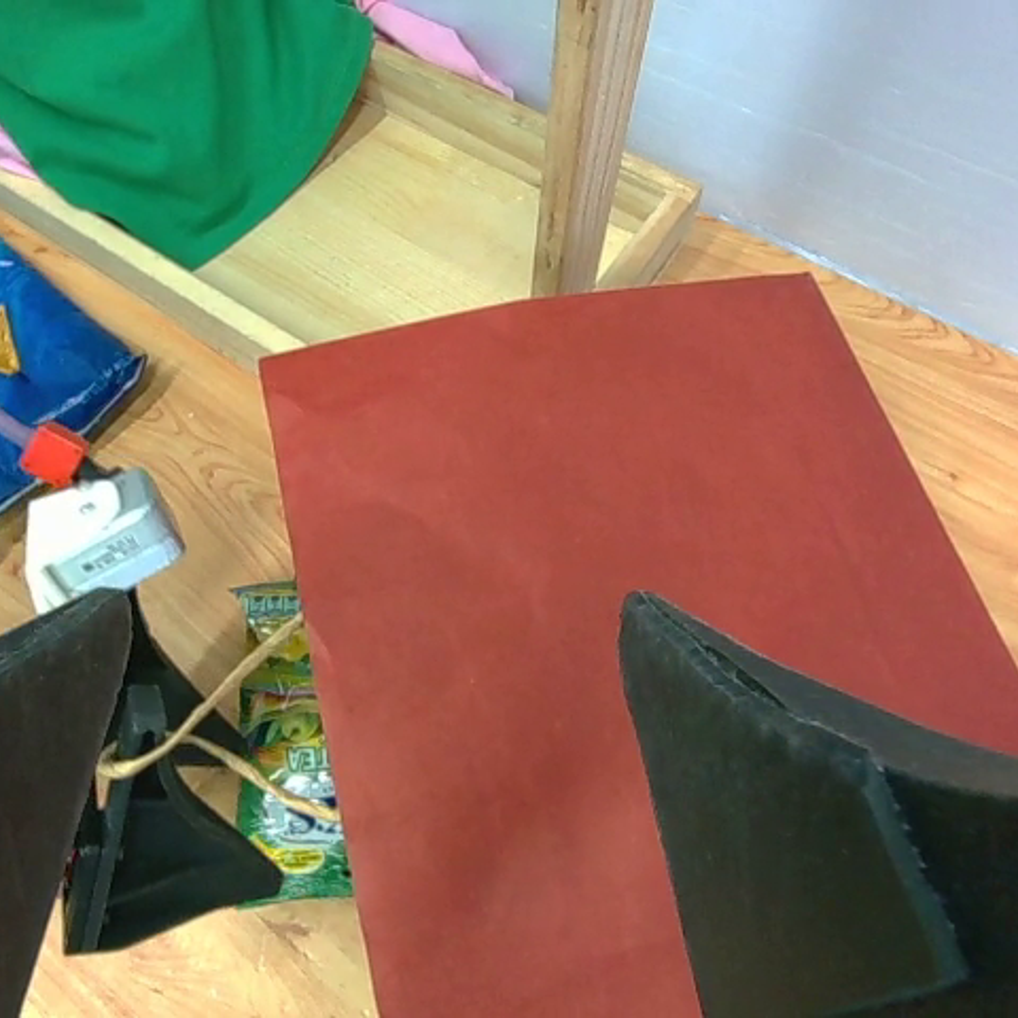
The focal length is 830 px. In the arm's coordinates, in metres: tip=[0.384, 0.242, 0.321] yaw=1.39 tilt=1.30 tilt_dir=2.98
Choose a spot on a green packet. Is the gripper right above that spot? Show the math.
Green packet: at (281, 722)
Where the gripper would land: (416, 745)
Error right in the picture ≈ -0.073 m
Error up in the picture ≈ 0.028 m
Picture right, in the arm's axes = (cos(yaw), sin(yaw)) = (cos(1.39), sin(1.39)) = (0.180, 0.984)
Picture up, in the arm's axes = (-sin(yaw), cos(yaw)) = (-0.984, 0.180)
Move = error right * picture right + error up * picture up = -0.073 * (0.180, 0.984) + 0.028 * (-0.984, 0.180) = (-0.041, -0.067) m
Goal = tip + move = (0.384, 0.242) + (-0.041, -0.067) = (0.343, 0.175) m
Length of the move = sqrt((-0.041)^2 + (-0.067)^2) = 0.079 m
Lined up (within 0.02 m)? 0.079 >= 0.02, so no
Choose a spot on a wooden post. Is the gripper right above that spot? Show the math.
Wooden post: at (603, 32)
Where the gripper would land: (416, 745)
Error right in the picture ≈ 0.073 m
Error up in the picture ≈ 0.224 m
Picture right, in the arm's axes = (cos(yaw), sin(yaw)) = (cos(1.39), sin(1.39)) = (0.180, 0.984)
Picture up, in the arm's axes = (-sin(yaw), cos(yaw)) = (-0.984, 0.180)
Move = error right * picture right + error up * picture up = 0.073 * (0.180, 0.984) + 0.224 * (-0.984, 0.180) = (-0.207, 0.112) m
Goal = tip + move = (0.384, 0.242) + (-0.207, 0.112) = (0.177, 0.354) m
Length of the move = sqrt((-0.207)^2 + 0.112^2) = 0.235 m
Lined up (within 0.02 m)? 0.235 >= 0.02, so no
